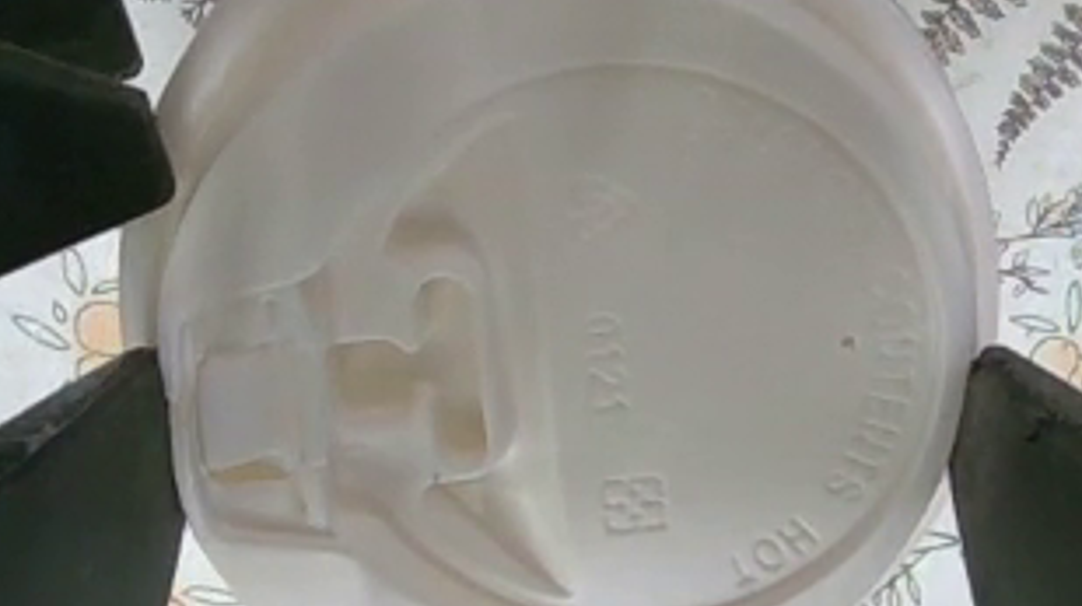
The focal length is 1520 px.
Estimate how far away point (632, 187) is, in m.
0.136
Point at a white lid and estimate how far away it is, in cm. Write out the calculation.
Pixel: (555, 274)
Opposite edges: (172, 403), (977, 161)
Size in the image = √((977 - 172)² + (403 - 161)²) = 841 px
Actual size ≈ 7.8 cm
Distance = focal length × actual size / size in the image = 1520 × 7.8 / 841 = 14.1 cm
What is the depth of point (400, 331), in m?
0.139
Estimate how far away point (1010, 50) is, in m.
0.254
